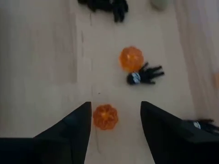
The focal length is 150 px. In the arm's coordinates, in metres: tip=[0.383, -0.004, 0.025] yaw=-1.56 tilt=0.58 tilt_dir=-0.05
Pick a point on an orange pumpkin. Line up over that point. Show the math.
Orange pumpkin: at (105, 116)
Where the gripper would land: (112, 109)
Error right in the picture ≈ -0.007 m
Error up in the picture ≈ -0.007 m
Picture right, in the arm's axes = (cos(yaw), sin(yaw)) = (cos(-1.56), sin(-1.56)) = (0.011, -1.000)
Picture up, in the arm's axes = (-sin(yaw), cos(yaw)) = (1.000, 0.011)
Move = error right × picture right + error up × picture up = -0.007 × (0.011, -1.000) + (-0.007) × (1.000, 0.011) = (-0.007, 0.007) m
New position = tip + move = (0.383, -0.004) + (-0.007, 0.007) = (0.376, 0.003) m
Distance to move = √((-0.007)² + 0.007²) = 0.010 m
Lined up before the move (within 0.02 m)? 0.010 < 0.02, so yes
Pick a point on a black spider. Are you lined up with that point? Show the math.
Black spider: at (146, 75)
Where the gripper would land: (112, 109)
Error right in the picture ≈ 0.030 m
Error up in the picture ≈ 0.031 m
Picture right, in the arm's axes = (cos(yaw), sin(yaw)) = (cos(-1.56), sin(-1.56)) = (0.011, -1.000)
Picture up, in the arm's axes = (-sin(yaw), cos(yaw)) = (1.000, 0.011)
Move = error right × picture right + error up × picture up = 0.030 × (0.011, -1.000) + 0.031 × (1.000, 0.011) = (0.031, -0.030) m
New position = tip + move = (0.383, -0.004) + (0.031, -0.030) = (0.414, -0.034) m
Distance to move = √(0.031² + (-0.030)²) = 0.043 m
Lined up (within 0.02 m)? 0.043 ≥ 0.02, so no
